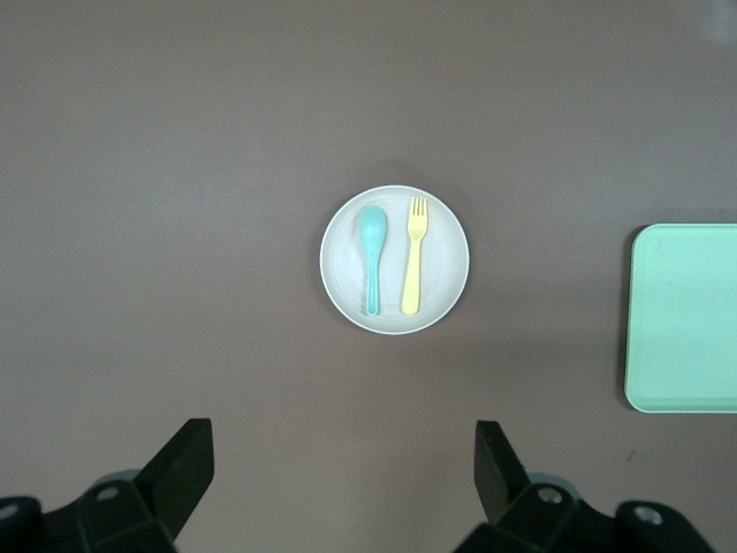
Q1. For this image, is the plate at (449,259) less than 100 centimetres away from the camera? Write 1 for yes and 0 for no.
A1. 1

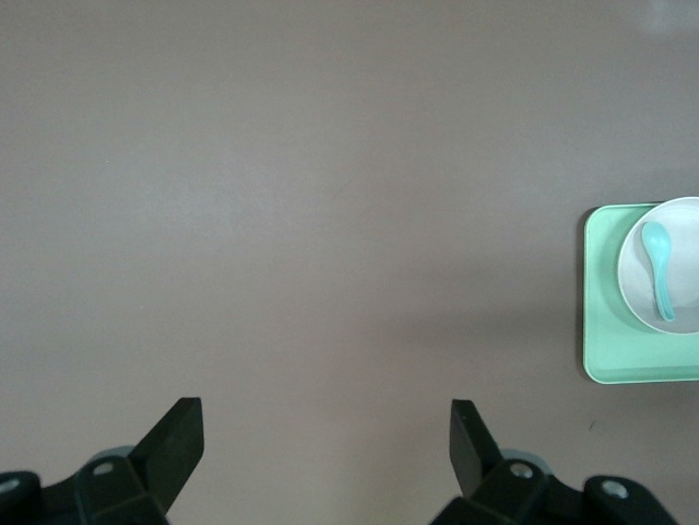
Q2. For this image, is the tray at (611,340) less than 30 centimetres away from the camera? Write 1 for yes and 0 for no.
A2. 0

